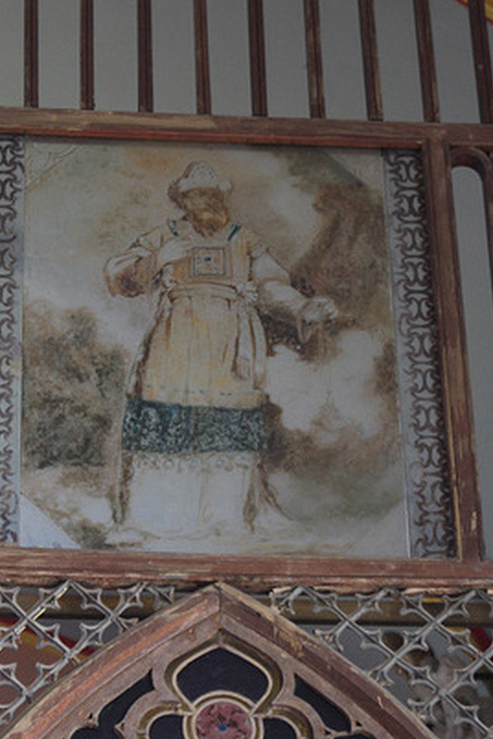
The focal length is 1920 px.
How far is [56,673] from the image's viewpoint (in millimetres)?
5865

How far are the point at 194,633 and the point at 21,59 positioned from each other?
431cm

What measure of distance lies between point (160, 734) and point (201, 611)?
0.40 meters

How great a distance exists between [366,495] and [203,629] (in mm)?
708

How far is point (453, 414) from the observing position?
629cm

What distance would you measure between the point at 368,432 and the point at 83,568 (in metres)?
1.08

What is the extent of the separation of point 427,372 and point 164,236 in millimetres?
1018

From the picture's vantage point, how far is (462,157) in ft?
22.3

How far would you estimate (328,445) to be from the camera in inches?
248

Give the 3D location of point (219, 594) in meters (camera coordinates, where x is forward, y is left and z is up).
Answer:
(5.95, 0.08, -0.70)

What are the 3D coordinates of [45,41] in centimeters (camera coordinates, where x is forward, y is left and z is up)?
(937, 98, 160)

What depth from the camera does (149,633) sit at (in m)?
5.87

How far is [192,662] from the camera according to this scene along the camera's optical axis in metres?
5.93

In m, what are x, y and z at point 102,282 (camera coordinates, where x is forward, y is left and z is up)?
(6.49, 0.49, 0.30)

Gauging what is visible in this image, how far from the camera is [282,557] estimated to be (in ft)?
19.7

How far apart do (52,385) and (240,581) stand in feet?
3.00

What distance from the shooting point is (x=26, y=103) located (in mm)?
6674

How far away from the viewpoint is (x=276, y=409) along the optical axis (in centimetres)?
635
